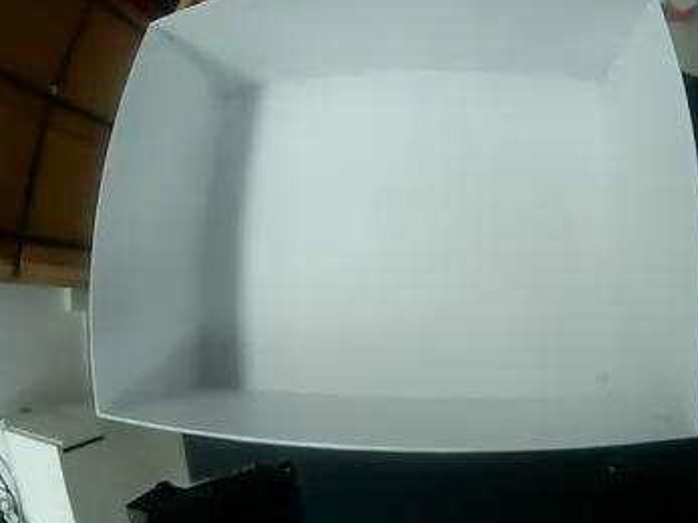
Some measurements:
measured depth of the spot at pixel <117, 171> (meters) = 0.270
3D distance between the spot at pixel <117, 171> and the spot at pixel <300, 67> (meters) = 0.191
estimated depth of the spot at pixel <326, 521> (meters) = 0.333
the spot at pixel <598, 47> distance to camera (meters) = 0.274
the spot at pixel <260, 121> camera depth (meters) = 0.395
